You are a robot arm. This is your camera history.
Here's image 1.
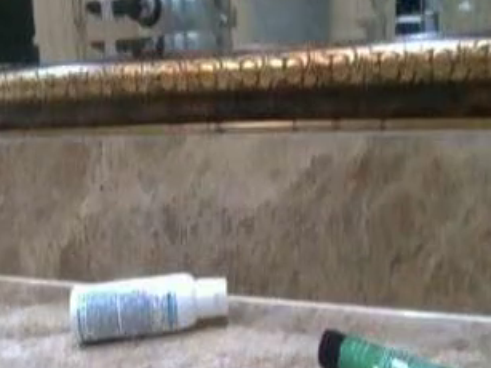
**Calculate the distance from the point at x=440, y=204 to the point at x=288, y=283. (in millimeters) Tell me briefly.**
Roughly 145 mm.

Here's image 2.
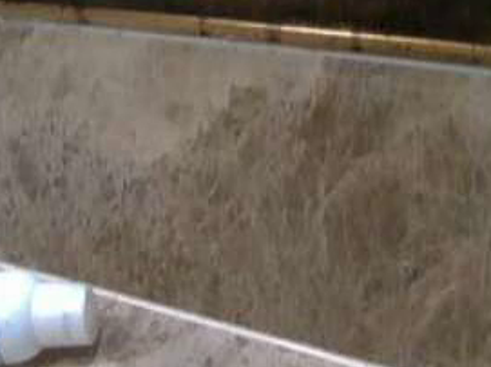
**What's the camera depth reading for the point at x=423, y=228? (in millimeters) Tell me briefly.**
269 mm or so.

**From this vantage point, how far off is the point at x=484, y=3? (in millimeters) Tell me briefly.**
That's 232 mm.

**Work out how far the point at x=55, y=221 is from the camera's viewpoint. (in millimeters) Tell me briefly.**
The point at x=55, y=221 sits about 371 mm away.

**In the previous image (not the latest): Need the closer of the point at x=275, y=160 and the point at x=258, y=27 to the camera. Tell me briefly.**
I'd say the point at x=275, y=160.

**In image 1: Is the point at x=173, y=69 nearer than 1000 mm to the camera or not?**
yes

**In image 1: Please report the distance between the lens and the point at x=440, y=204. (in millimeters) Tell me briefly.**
Roughly 446 mm.

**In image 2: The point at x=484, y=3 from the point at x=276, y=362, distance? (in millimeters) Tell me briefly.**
Estimated: 167 mm.

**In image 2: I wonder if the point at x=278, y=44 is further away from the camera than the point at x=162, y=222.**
no

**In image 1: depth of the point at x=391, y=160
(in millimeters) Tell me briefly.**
Maybe 452 mm.

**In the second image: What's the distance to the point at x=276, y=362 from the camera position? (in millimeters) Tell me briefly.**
I'd say 312 mm.

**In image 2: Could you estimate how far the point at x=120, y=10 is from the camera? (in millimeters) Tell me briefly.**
About 310 mm from the camera.

